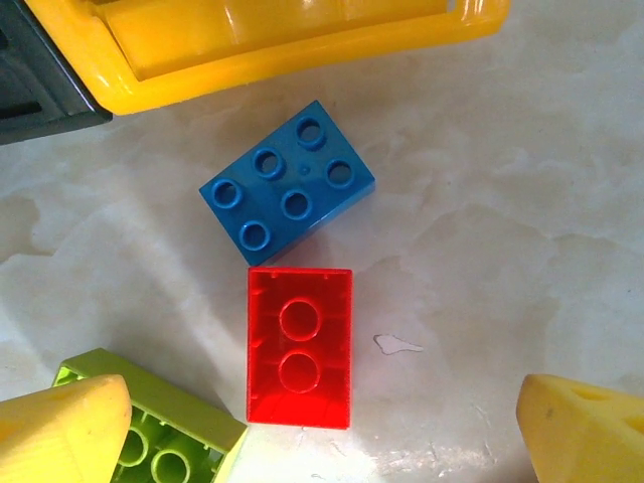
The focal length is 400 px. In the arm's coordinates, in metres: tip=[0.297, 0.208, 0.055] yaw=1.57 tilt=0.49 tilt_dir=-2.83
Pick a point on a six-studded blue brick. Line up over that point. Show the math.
Six-studded blue brick: pixel (287, 191)
Spot straight below the gripper: (338, 363)
Offset right in the picture ≈ -0.015 m
Offset up in the picture ≈ 0.052 m
Picture right, in the arm's axes = (cos(yaw), sin(yaw)) = (cos(1.57), sin(1.57)) = (0.001, 1.000)
Picture up, in the arm's axes = (-sin(yaw), cos(yaw)) = (-1.000, 0.001)
Move = offset right * picture right + offset up * picture up = -0.015 * (0.001, 1.000) + 0.052 * (-1.000, 0.001) = (-0.052, -0.015) m
New position = tip + move = (0.297, 0.208) + (-0.052, -0.015) = (0.245, 0.193) m
Length of the move = sqrt((-0.052)^2 + (-0.015)^2) = 0.054 m
Lined up before the move (within 0.02 m)? 0.054 >= 0.02, so no
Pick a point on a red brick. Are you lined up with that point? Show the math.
Red brick: pixel (300, 347)
Spot straight below the gripper: (338, 363)
Offset right in the picture ≈ -0.012 m
Offset up in the picture ≈ 0.004 m
Picture right, in the arm's axes = (cos(yaw), sin(yaw)) = (cos(1.57), sin(1.57)) = (0.001, 1.000)
Picture up, in the arm's axes = (-sin(yaw), cos(yaw)) = (-1.000, 0.001)
Move = offset right * picture right + offset up * picture up = -0.012 * (0.001, 1.000) + 0.004 * (-1.000, 0.001) = (-0.004, -0.012) m
New position = tip + move = (0.297, 0.208) + (-0.004, -0.012) = (0.293, 0.196) m
Length of the move = sqrt((-0.004)^2 + (-0.012)^2) = 0.013 m
Lined up (within 0.02 m)? 0.013 < 0.02, so yes
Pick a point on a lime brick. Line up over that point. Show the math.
Lime brick: pixel (166, 433)
Spot straight below the gripper: (338, 363)
Offset right in the picture ≈ -0.059 m
Offset up in the picture ≈ -0.028 m
Picture right, in the arm's axes = (cos(yaw), sin(yaw)) = (cos(1.57), sin(1.57)) = (0.001, 1.000)
Picture up, in the arm's axes = (-sin(yaw), cos(yaw)) = (-1.000, 0.001)
Move = offset right * picture right + offset up * picture up = -0.059 * (0.001, 1.000) + (-0.028) * (-1.000, 0.001) = (0.028, -0.059) m
New position = tip + move = (0.297, 0.208) + (0.028, -0.059) = (0.325, 0.149) m
Length of the move = sqrt(0.028^2 + (-0.059)^2) = 0.065 m
Lined up before the move (within 0.02 m)? 0.065 >= 0.02, so no
